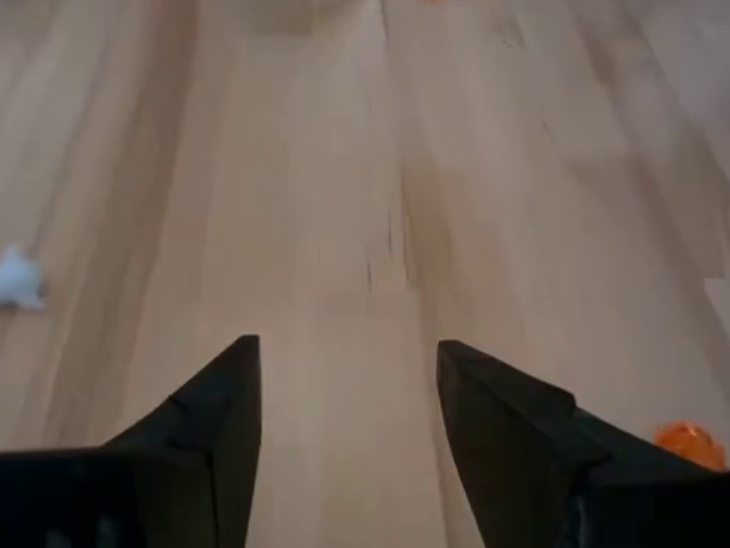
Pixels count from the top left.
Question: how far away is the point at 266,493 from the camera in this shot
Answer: 17.0 cm

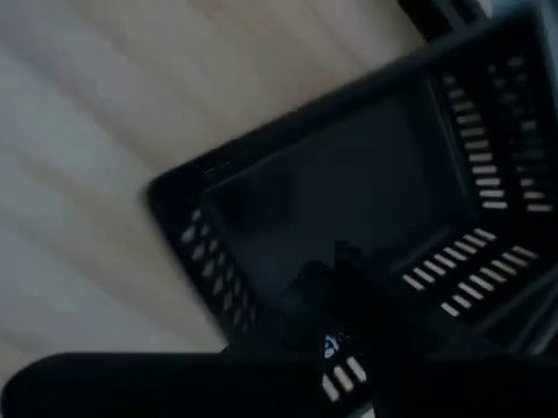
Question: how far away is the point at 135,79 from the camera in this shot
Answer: 15.0 cm

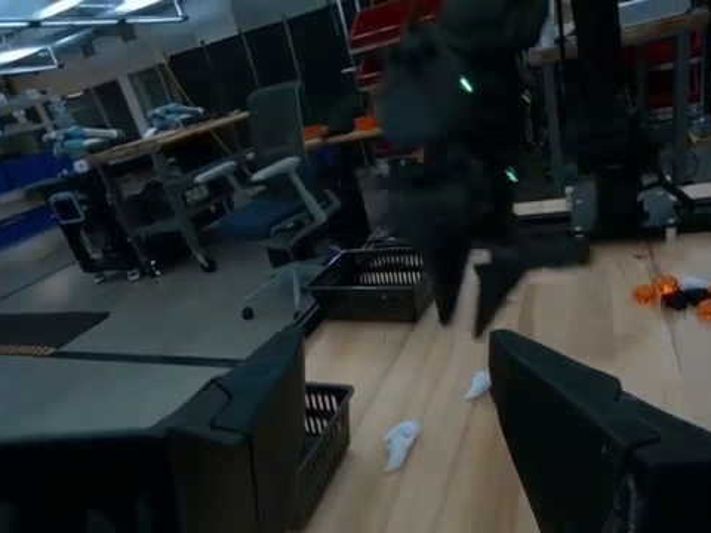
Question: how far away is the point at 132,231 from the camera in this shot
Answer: 366.3 cm

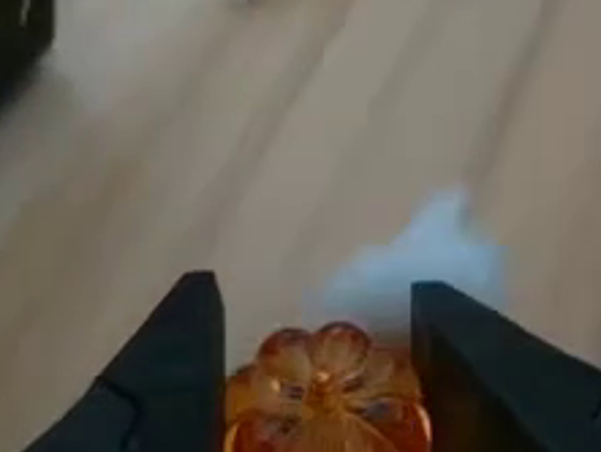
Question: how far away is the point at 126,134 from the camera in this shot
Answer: 15.7 cm

